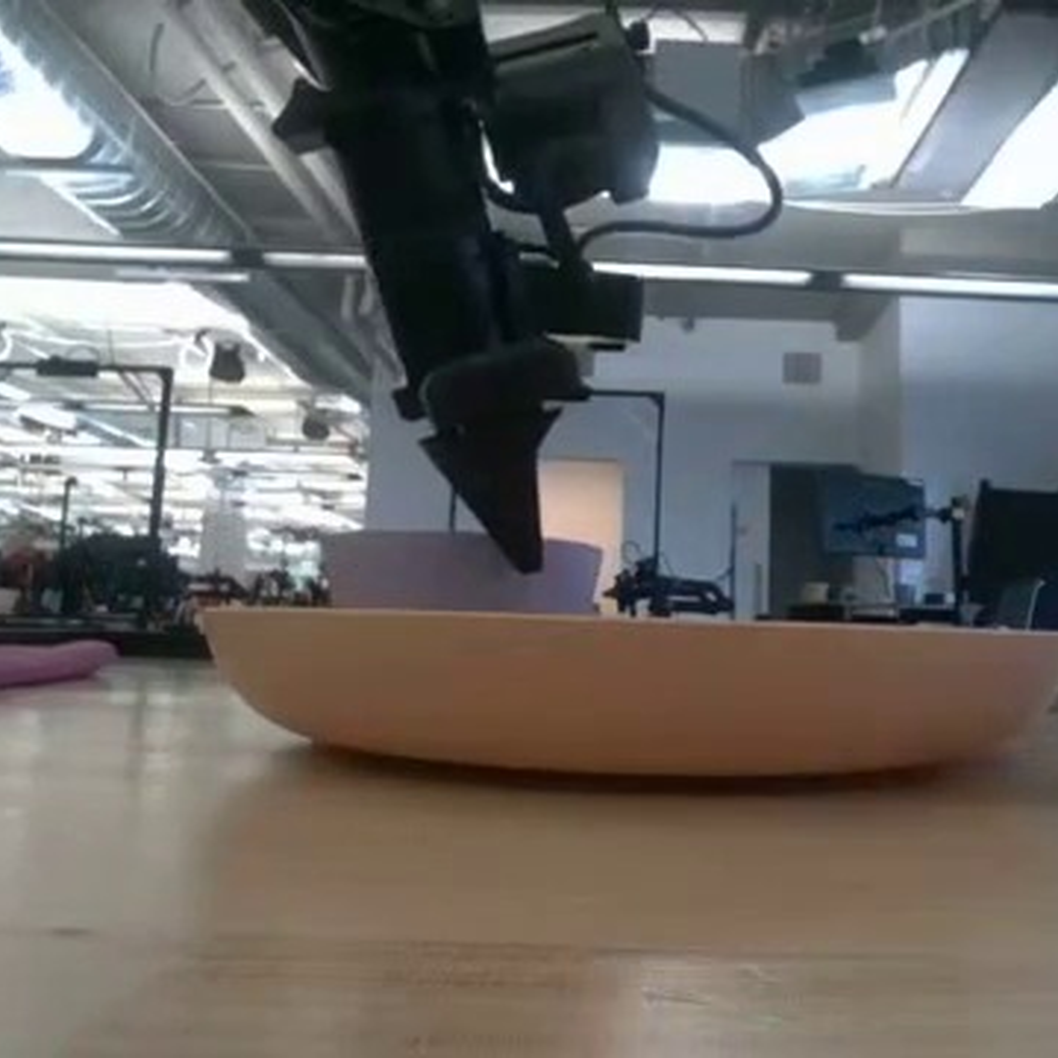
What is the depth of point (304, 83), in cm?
38.8
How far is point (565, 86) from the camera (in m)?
0.387
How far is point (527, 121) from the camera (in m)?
0.387
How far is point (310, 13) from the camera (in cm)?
38.2
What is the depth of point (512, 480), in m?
0.424
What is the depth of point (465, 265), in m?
0.395
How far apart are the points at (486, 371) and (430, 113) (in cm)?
12.4
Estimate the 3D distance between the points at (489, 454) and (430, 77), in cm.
17.8
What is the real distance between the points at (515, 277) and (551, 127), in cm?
6.1
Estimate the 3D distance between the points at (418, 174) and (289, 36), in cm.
9.9
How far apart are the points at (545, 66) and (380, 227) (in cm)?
9.4
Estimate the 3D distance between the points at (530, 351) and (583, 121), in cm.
11.4
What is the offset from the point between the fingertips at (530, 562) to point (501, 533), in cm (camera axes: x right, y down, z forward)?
-1.1, -1.4, -1.7
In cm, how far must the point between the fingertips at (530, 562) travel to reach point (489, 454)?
5.8
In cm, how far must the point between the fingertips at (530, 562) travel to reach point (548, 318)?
11.3
